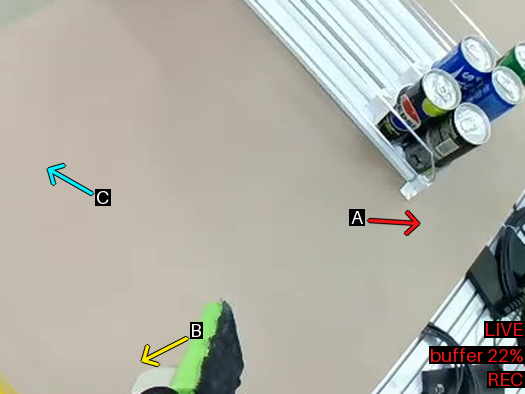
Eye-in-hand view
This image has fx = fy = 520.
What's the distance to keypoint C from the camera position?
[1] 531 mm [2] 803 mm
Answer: [1]
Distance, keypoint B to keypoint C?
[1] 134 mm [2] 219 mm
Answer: [2]
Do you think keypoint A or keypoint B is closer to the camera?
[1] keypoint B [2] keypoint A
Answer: [1]
